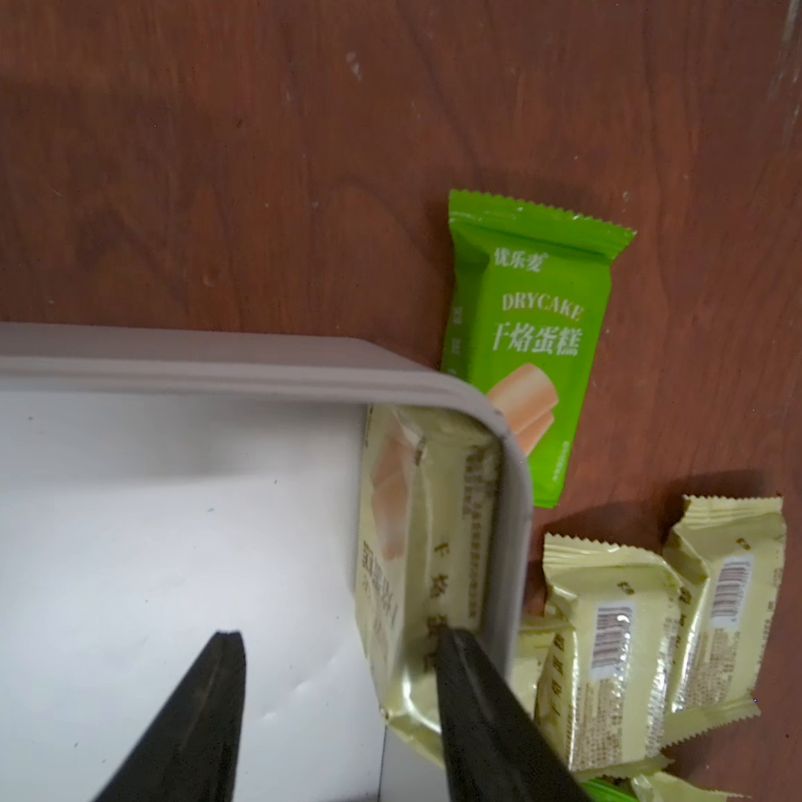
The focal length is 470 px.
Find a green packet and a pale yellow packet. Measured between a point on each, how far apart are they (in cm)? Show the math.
Green packet: at (536, 254), depth ≈ 12.9 cm
Pale yellow packet: at (727, 539), depth ≈ 17.2 cm
Offset in the image plane ≈ 12.2 cm
Depth offset = 17.2 - 12.9 = 4.3 cm
Total distance = sqrt(offset in the image plane^2 + depth offset^2) = sqrt(12.2^2 + 4.3^2) = 12.9 cm
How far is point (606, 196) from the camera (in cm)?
14.9
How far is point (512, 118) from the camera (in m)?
0.14
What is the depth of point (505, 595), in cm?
9.5
